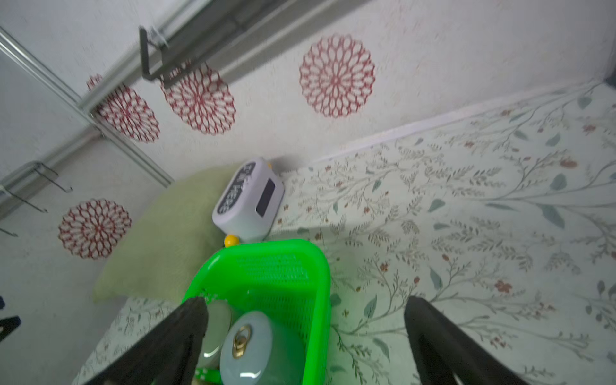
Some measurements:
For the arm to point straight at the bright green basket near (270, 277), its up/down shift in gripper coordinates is 227 mm down.
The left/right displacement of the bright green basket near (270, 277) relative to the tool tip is 67 mm to the left.
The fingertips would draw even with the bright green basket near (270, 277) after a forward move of 225 mm.
